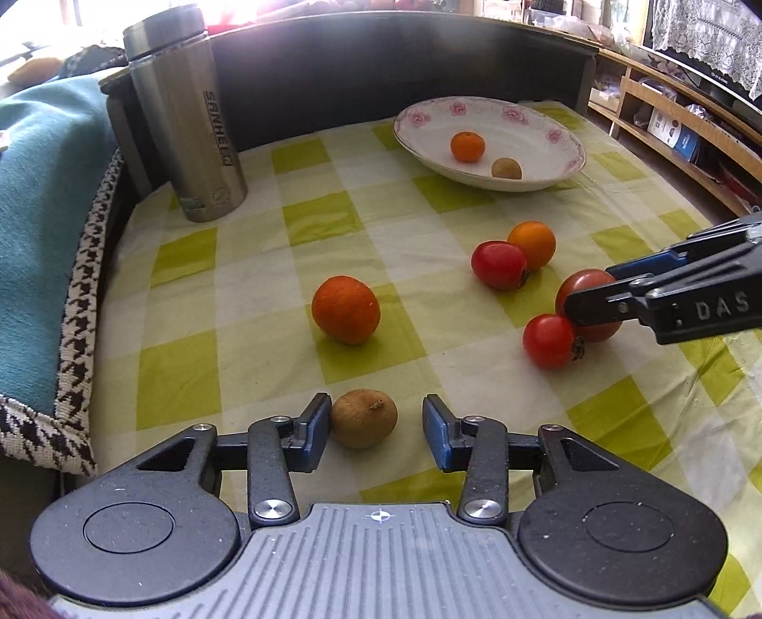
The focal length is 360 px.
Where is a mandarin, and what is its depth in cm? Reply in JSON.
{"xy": [345, 308], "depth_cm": 17.0}
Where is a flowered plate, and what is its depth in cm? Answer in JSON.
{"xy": [548, 153], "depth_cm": 29.8}
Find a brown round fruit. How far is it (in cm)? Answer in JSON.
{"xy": [363, 415], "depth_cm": 13.8}
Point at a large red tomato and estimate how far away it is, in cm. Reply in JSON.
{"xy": [498, 263], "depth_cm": 19.9}
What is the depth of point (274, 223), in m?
0.26
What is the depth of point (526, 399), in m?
0.17
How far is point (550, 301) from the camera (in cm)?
20.7
